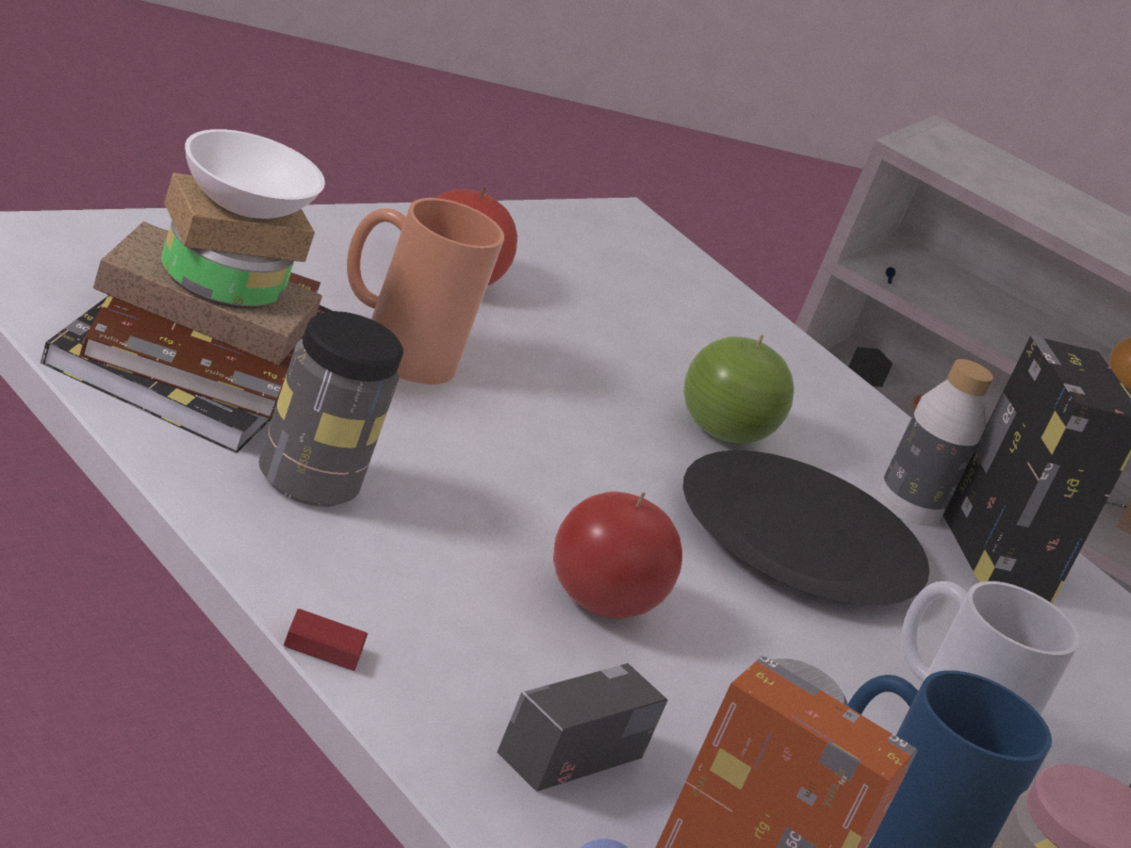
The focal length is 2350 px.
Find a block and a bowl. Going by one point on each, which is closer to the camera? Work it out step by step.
Block: pixel (325, 639), depth: about 133.6 cm
Bowl: pixel (252, 173), depth: about 157.4 cm
Compare the depths: 133.6 < 157.4
Closer to the camera: block
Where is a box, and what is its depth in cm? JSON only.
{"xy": [1042, 467], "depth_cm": 164.0}
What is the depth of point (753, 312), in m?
1.976
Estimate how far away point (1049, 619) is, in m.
1.475
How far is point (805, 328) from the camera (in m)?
2.754
